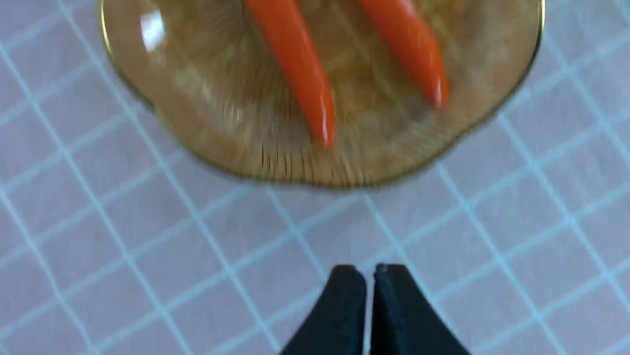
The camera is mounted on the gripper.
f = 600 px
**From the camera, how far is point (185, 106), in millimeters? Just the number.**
350

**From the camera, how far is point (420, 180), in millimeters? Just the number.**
362

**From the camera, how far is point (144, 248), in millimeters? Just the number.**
379

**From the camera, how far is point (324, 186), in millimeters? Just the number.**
333

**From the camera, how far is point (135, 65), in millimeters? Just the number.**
346

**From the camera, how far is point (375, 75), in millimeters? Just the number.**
370

